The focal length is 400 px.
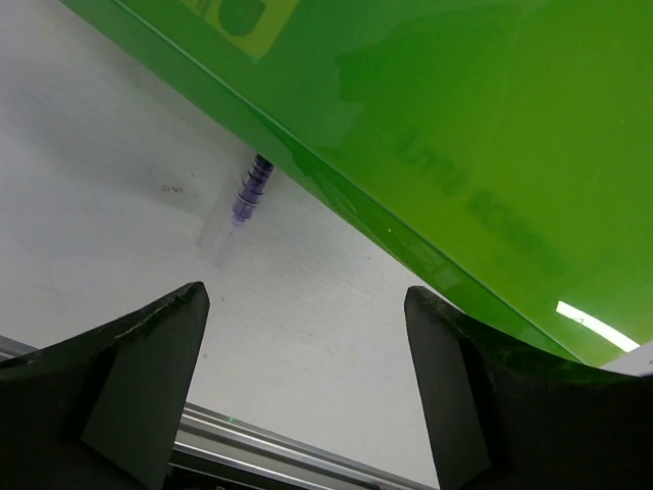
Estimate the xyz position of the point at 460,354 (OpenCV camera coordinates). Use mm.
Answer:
(32, 24, 90)

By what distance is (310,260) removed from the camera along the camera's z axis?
188mm

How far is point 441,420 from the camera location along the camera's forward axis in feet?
0.346

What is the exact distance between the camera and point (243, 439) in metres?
0.301

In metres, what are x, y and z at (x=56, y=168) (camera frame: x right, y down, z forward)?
(-0.105, -0.032, 0.159)

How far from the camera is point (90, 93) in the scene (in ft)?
0.467

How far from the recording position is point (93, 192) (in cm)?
16.5

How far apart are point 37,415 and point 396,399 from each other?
22.4 centimetres

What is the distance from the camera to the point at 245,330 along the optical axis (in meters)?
0.214

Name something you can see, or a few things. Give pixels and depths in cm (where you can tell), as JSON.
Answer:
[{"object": "purple grip", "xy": [245, 199], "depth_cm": 16.8}, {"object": "folder", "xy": [459, 133]}]

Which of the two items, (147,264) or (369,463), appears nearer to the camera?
(147,264)

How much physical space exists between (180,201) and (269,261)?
4.8 centimetres

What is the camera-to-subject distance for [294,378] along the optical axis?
239 mm

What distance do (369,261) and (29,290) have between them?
0.550 feet

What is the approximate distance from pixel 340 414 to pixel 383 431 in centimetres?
3.6

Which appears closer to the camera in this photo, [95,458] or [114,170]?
[95,458]

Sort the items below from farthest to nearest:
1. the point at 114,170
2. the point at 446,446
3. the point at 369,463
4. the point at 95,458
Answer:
1. the point at 369,463
2. the point at 114,170
3. the point at 446,446
4. the point at 95,458

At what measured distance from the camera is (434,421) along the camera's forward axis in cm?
11.2
